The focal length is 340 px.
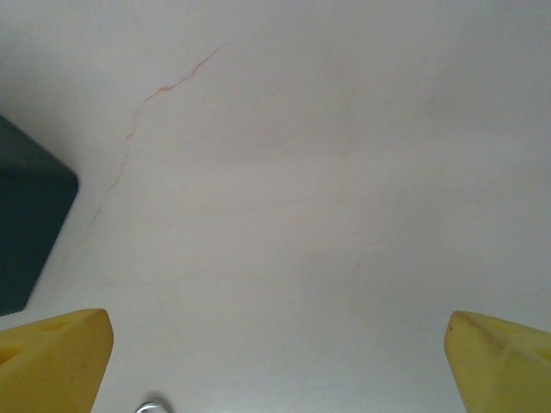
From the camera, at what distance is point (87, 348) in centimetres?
8.5

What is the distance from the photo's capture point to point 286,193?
18.8cm

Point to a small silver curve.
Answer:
[152,405]

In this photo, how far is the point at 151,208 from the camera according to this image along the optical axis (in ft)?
0.72

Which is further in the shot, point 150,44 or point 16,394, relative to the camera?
point 150,44

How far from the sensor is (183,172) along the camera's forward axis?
213 millimetres

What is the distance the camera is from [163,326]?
0.21 meters

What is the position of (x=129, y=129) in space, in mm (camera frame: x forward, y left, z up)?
(230, 98, 52)

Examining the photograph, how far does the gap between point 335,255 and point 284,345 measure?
0.191 feet

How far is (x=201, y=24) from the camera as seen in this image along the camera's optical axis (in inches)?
8.37

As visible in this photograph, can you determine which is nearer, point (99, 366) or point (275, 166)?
point (99, 366)

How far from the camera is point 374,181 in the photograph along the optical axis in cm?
17.2

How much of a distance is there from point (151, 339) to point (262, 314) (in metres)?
0.08

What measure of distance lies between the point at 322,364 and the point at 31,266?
0.21m

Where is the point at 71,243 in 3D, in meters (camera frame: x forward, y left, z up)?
(0.245, 0.147, -0.028)

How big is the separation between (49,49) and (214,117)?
0.17m

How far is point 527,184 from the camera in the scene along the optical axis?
0.15 m

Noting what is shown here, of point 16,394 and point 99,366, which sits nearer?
point 16,394
